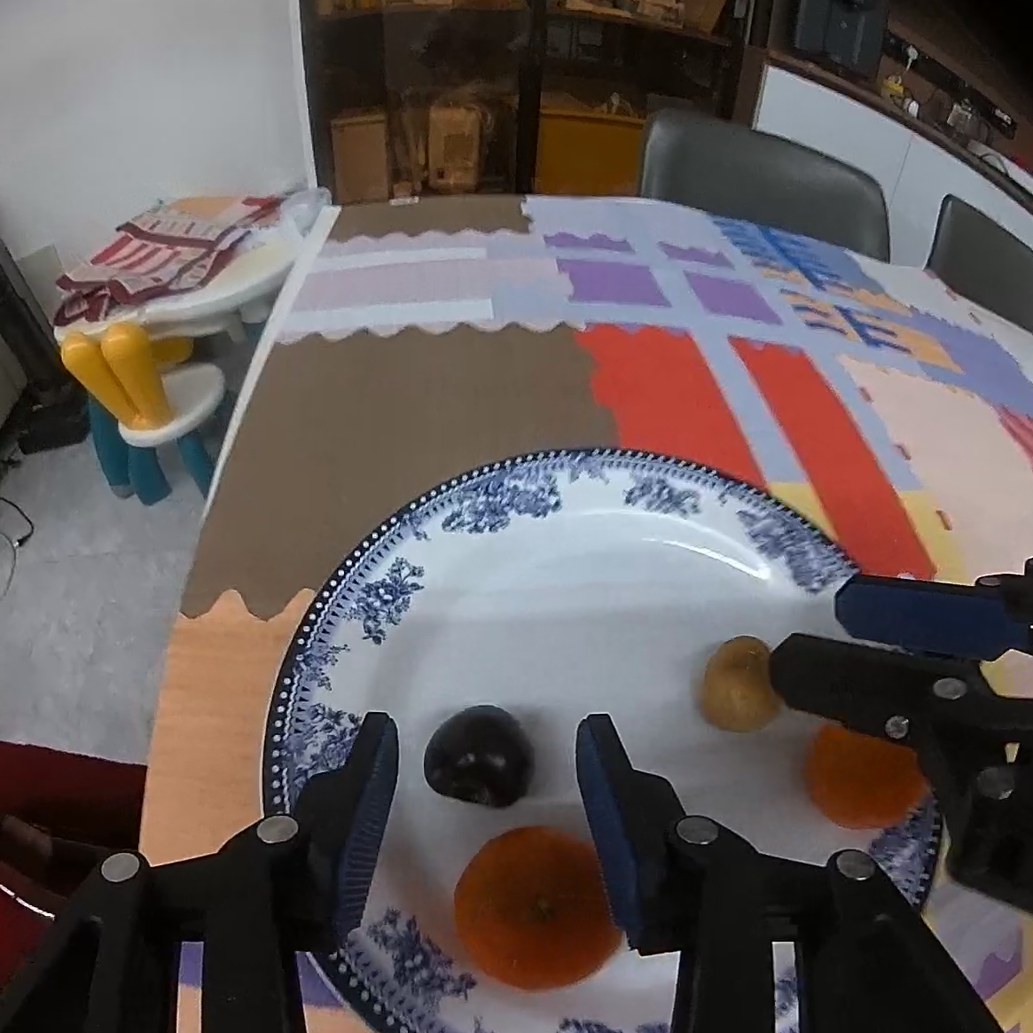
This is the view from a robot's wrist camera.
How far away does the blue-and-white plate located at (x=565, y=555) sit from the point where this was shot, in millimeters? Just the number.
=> 186
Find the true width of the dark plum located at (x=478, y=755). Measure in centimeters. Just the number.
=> 2.8
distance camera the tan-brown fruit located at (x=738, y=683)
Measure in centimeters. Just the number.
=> 14.2
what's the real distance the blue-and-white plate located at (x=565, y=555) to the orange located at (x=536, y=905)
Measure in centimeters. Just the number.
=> 11.7
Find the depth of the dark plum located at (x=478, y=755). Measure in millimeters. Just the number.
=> 129
